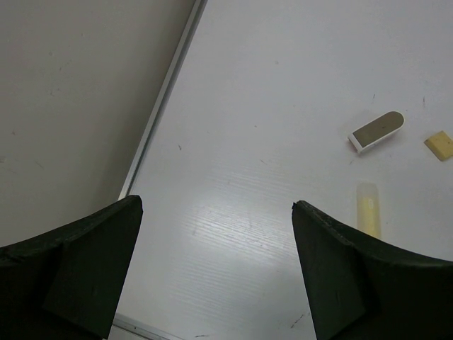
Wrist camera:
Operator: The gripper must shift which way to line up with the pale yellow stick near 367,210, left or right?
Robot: right
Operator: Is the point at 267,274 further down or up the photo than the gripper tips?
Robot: Down.
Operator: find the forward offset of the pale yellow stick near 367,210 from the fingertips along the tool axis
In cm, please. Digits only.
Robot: 10.3
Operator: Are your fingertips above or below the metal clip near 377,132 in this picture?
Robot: Below.
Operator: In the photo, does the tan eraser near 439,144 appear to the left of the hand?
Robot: No.
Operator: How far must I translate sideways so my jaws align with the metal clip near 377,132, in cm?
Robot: 19.0 to the right
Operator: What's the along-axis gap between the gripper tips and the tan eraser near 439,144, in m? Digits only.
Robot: 0.167
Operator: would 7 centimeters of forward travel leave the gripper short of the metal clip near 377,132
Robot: Yes.
